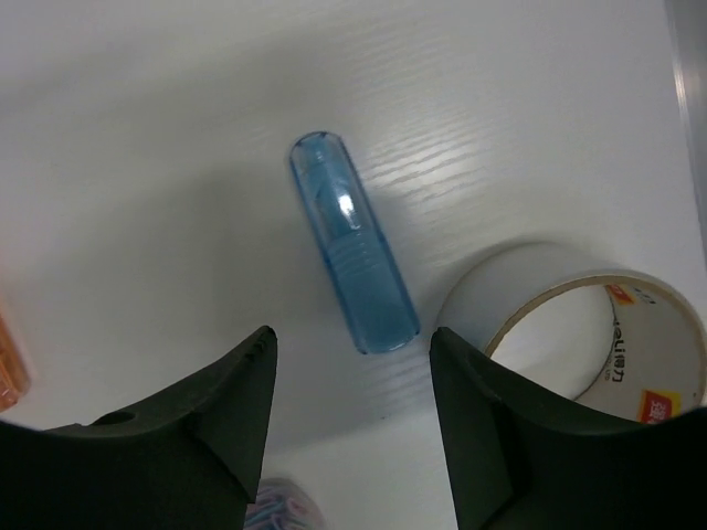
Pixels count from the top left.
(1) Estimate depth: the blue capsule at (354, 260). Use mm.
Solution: 165 mm
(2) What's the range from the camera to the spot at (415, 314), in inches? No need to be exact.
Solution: 7 in
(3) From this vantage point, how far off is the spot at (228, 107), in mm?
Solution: 151 mm
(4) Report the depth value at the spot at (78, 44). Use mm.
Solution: 142 mm
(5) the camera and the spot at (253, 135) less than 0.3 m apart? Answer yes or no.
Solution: yes
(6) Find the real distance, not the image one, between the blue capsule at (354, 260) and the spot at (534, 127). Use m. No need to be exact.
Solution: 0.08 m
